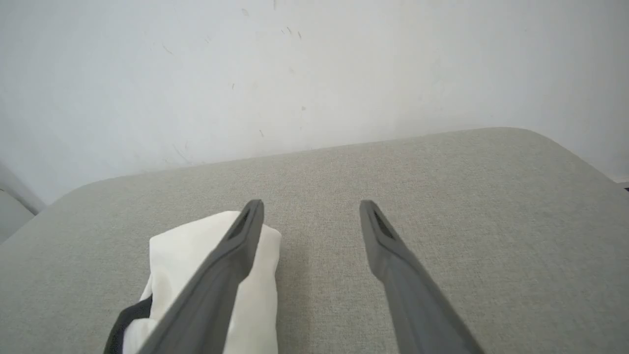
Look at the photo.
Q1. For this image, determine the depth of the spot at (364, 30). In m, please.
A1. Somewhere near 0.477 m.

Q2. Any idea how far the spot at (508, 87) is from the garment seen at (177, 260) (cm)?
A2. About 68.0 cm.

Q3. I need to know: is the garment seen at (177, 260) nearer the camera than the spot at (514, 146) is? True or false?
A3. true

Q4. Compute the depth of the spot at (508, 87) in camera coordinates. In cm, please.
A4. Estimated at 51.5 cm.

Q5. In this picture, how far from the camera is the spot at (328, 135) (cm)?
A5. Close to 62.9 cm.

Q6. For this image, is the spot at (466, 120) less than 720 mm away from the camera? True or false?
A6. true

